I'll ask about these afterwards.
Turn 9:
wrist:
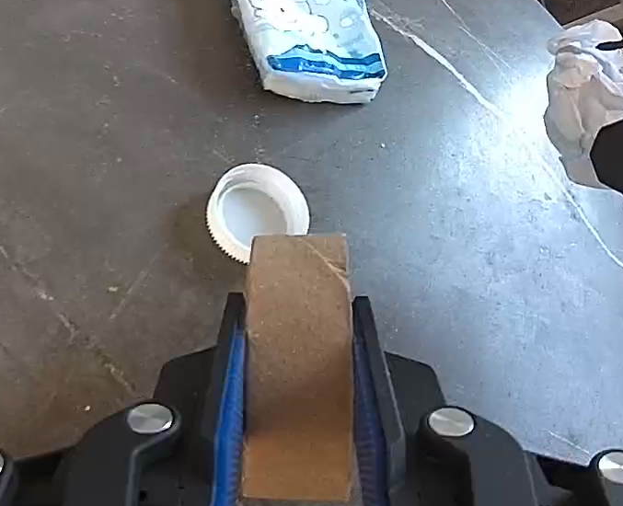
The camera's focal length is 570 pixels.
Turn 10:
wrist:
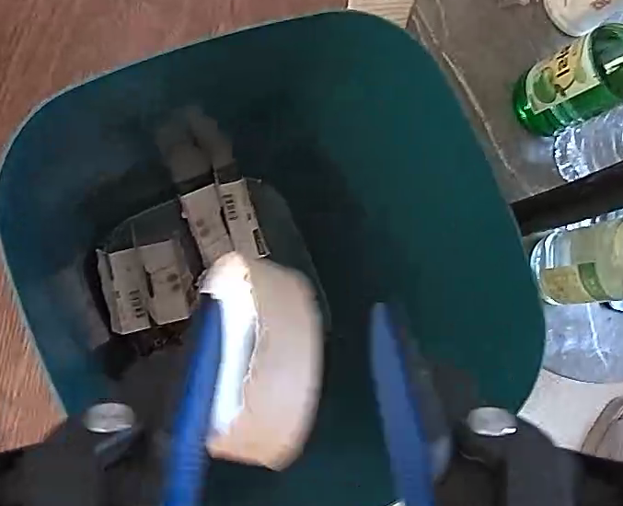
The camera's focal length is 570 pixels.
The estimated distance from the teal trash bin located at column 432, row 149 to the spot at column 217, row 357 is 22.2 cm.
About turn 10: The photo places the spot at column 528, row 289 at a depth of 26.9 cm.
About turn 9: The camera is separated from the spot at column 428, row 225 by 21.5 cm.
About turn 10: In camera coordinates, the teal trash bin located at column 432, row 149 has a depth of 29.9 cm.
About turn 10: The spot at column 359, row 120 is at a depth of 34.0 cm.
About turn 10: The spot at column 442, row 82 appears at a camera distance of 26.4 cm.
